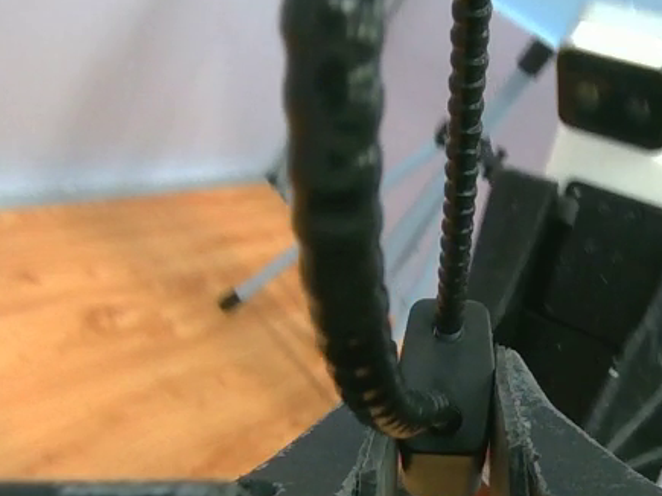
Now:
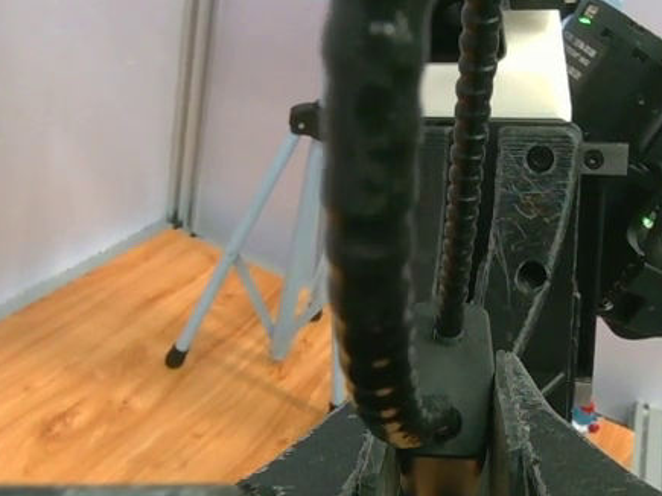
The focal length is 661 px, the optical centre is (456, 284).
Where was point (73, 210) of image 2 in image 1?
[195, 131]
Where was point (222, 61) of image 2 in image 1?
[382, 56]
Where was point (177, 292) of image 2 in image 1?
[252, 243]
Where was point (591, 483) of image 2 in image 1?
on the gripper
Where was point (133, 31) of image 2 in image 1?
out of view
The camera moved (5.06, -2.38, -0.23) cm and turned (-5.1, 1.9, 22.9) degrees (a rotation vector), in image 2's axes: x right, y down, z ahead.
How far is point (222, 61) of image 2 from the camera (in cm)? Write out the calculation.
Match in image 1: (382, 56)
Lens distortion: small
With the camera's turn undone = (382, 56) rotated by (5.1, -1.9, -22.9) degrees = (259, 42)
Disparity in x = 259 - 222 = 37 px
Pixels from centre = 259 - 456 = -197 px
Depth = (focal length * move right - pixels from centre * move ahead) / disparity = (661 * 5.06 - (-197) * (-0.23)) / 37 = (3344.66 - 45.31) / 37 = 3299.35 / 37 = 89.2 cm
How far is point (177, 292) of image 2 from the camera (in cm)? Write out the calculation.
Match in image 1: (252, 243)
Lens distortion: small
With the camera's turn undone = (252, 243) rotated by (5.1, -1.9, -22.9) degrees = (216, 273)
Disparity in x = 216 - 177 = 39 px
Pixels from centre = 216 - 456 = -240 px
Depth = (focal length * move right - pixels from centre * move ahead) / disparity = (661 * 5.06 - (-240) * (-0.23)) / 39 = (3344.66 - 55.2) / 39 = 3289.46 / 39 = 84.3 cm
